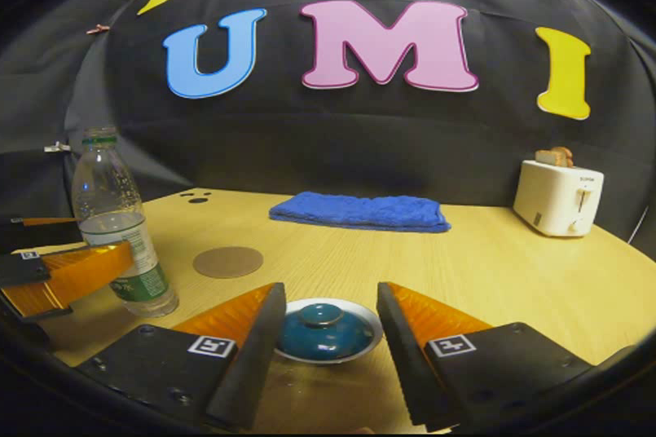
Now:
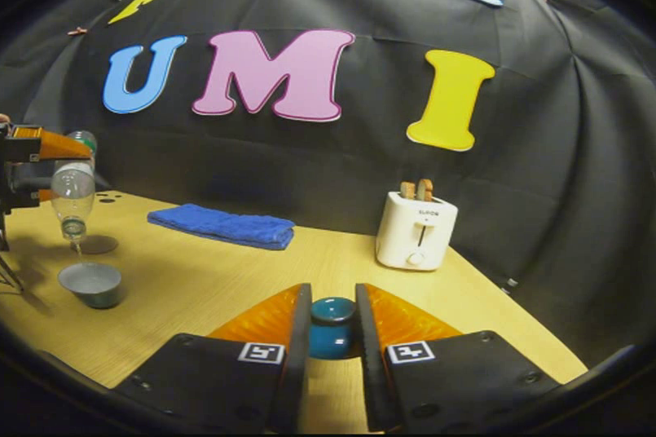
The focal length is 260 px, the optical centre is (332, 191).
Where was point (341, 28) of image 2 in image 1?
[448, 1]
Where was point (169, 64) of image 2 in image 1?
[253, 38]
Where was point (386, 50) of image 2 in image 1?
[498, 24]
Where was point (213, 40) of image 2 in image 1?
[305, 10]
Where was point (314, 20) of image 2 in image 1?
out of view
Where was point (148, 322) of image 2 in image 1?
hidden
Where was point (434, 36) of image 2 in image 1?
[531, 14]
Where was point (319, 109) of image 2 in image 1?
[456, 79]
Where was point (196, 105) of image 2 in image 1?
[307, 78]
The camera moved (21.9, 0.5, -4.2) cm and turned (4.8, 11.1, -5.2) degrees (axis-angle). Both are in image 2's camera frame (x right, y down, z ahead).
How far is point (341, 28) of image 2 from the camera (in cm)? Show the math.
Same point in image 1: (448, 1)
Lens distortion: too large to triangulate
Depth ≈ 55.3 cm
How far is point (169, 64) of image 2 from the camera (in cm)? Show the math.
Same point in image 1: (253, 38)
Lens distortion: too large to triangulate
Depth ≈ 57.9 cm
